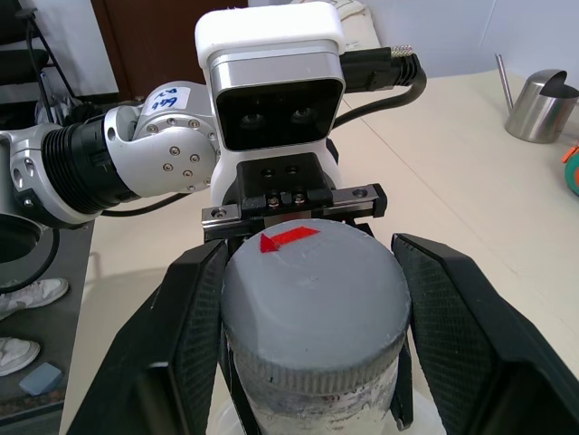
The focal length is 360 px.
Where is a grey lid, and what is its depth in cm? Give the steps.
Pixel: (313, 298)
Edge pixels: (223, 297), (409, 314)
Size in the image = √((409 - 223)² + (314 - 297)²) = 187 px
True size ≈ 4.6 cm
Distance = focal length · true size / size in the image = 360 · 4.6 / 187 = 8.9 cm
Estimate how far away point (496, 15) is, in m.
0.741
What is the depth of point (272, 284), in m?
0.089
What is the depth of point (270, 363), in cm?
7.7
